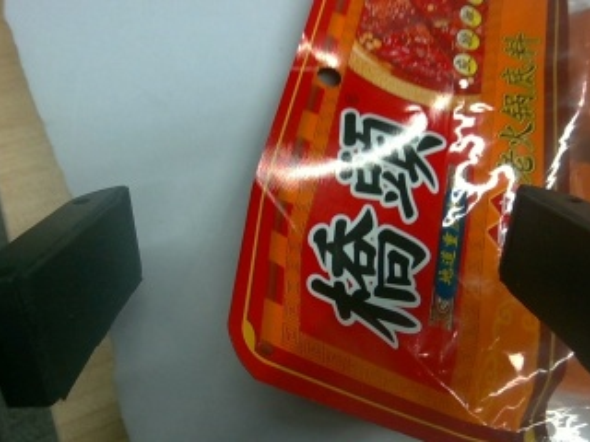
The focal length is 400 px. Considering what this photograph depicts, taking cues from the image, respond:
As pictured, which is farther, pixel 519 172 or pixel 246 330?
pixel 519 172

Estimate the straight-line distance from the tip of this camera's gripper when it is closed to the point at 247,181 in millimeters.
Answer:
20

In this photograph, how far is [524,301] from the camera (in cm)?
8.7

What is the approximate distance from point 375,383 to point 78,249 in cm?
7.2

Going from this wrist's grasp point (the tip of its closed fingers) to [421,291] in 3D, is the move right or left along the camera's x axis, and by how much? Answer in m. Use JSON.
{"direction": "right", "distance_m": 0.028}

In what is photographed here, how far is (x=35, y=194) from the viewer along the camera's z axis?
0.11 meters

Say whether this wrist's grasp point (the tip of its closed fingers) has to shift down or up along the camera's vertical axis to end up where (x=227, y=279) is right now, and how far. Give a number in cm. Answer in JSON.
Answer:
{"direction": "down", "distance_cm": 1.9}

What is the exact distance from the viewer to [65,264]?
0.07m

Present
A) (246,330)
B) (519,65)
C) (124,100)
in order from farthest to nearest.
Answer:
(519,65)
(124,100)
(246,330)

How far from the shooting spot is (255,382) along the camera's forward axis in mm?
98

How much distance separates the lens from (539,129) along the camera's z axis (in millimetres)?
125

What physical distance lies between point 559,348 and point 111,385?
0.12 metres

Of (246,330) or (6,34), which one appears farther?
(6,34)

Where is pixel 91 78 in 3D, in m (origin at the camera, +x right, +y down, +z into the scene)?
(-0.058, -0.041, 0.113)

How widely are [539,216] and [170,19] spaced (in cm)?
11.7

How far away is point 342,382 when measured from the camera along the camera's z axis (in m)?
0.10

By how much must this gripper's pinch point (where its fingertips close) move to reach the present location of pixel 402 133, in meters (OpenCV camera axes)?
(0.028, -0.022, 0.012)

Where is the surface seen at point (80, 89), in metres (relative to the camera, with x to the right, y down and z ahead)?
(-0.060, -0.037, 0.112)

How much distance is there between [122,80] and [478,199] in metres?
0.11

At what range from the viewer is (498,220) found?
0.11 meters

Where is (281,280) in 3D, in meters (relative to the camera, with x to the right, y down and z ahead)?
(-0.003, 0.015, 0.098)

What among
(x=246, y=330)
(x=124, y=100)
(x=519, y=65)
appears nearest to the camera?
(x=246, y=330)

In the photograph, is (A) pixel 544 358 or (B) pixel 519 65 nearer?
(A) pixel 544 358

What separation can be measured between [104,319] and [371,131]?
0.09m

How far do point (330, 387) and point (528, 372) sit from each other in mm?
51

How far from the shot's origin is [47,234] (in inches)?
2.64

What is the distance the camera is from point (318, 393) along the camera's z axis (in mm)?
94
